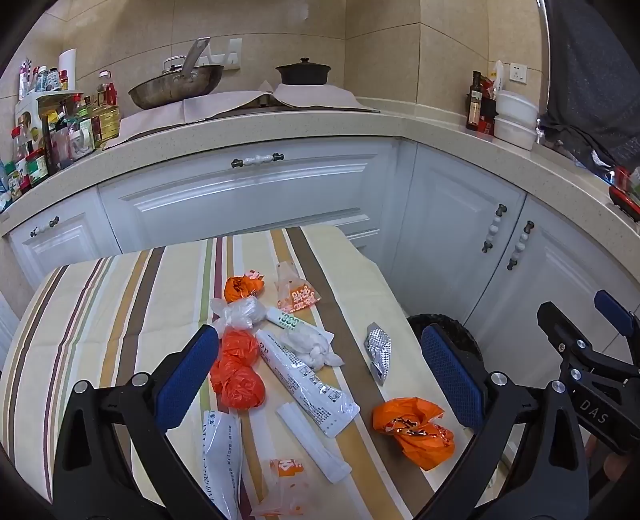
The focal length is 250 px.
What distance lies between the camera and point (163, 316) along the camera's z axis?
0.299 m

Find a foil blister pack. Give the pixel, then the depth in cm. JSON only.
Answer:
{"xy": [379, 349], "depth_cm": 26.0}

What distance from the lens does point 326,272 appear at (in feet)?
1.275

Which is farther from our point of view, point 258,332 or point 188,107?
point 188,107

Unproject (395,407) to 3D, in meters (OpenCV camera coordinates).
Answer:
(0.067, 0.133, 0.185)

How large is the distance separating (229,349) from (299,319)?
103 millimetres

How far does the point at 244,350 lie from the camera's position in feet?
0.745

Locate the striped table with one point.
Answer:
[100,304]

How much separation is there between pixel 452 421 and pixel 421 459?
76 mm

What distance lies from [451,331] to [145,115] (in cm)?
102.7

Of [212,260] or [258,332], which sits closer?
[258,332]

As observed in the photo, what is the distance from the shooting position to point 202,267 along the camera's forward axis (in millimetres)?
391

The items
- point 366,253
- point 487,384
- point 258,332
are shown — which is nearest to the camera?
point 487,384

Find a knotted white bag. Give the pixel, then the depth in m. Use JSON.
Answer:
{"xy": [307, 346], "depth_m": 0.243}

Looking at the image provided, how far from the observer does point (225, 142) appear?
44.8cm

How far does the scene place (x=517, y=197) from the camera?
0.372 meters

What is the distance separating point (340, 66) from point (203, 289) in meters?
1.155

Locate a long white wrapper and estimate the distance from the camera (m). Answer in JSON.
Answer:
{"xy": [303, 384], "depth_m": 0.218}

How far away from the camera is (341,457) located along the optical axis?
17.4 cm

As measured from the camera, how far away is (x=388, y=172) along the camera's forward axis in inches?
27.49

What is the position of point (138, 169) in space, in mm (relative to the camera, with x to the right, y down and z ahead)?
(-395, -192, 399)

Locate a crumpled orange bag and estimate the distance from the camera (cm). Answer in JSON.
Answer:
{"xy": [414, 434], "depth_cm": 15.7}
